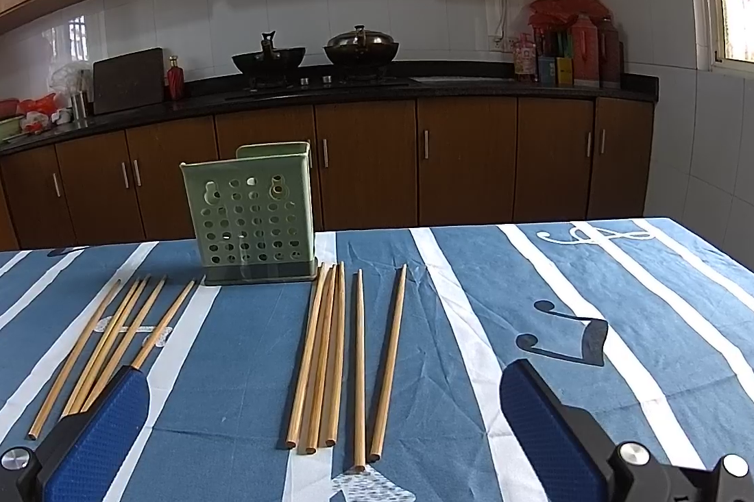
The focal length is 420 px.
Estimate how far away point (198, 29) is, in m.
1.872
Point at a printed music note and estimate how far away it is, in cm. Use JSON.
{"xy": [594, 333], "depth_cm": 32.8}
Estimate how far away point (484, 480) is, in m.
0.217
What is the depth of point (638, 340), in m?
0.307
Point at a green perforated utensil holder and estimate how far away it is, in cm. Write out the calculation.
Position in the image: (251, 201)
Opposite edges: (193, 217), (310, 210)
Apparent size = sqrt((310 - 193)^2 + (217 - 210)^2) = 117 px
Actual size ≈ 12.7 cm
Depth = focal length * actual size / apparent size = 420 * 12.7 / 117 = 45.6 cm
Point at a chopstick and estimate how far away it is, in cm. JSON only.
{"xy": [400, 287], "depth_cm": 43.3}
